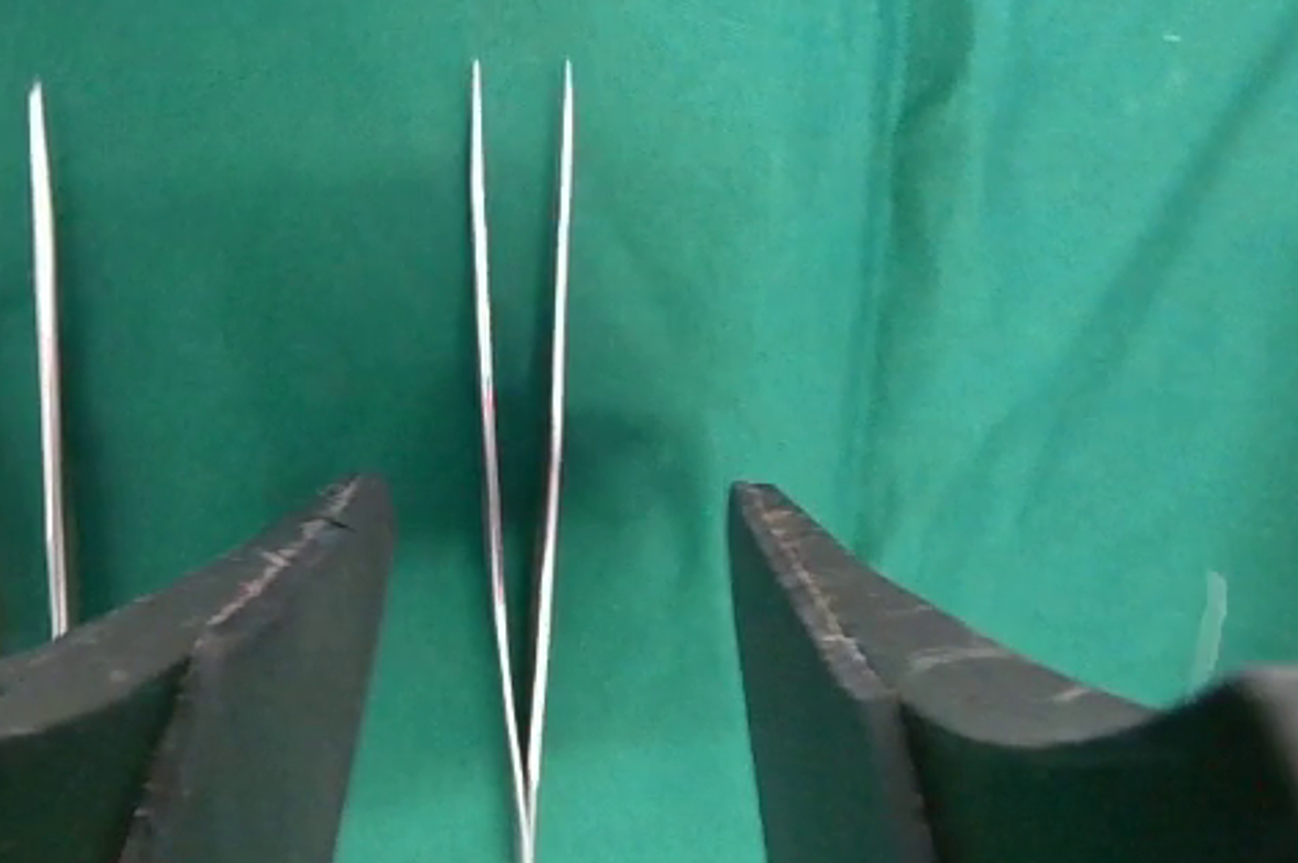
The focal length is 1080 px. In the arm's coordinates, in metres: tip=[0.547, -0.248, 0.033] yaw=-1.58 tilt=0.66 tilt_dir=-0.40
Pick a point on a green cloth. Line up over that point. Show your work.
Green cloth: pixel (1038, 78)
Going straight down, the gripper lands at: (531, 471)
Offset right in the picture ≈ 0.077 m
Offset up in the picture ≈ 0.057 m
Picture right, in the arm's axes = (cos(yaw), sin(yaw)) = (cos(-1.58), sin(-1.58)) = (-0.009, -1.000)
Picture up, in the arm's axes = (-sin(yaw), cos(yaw)) = (1.000, -0.009)
Move = offset right × picture right + offset up × picture up = 0.077 × (-0.009, -1.000) + 0.057 × (1.000, -0.009) = (0.056, -0.078) m
Goal = tip + move = (0.547, -0.248) + (0.056, -0.078) = (0.603, -0.326) m
Length of the move = √(0.056² + (-0.078)²) = 0.096 m
Lined up before moving (within 0.02 m)? 0.096 ≥ 0.02, so no
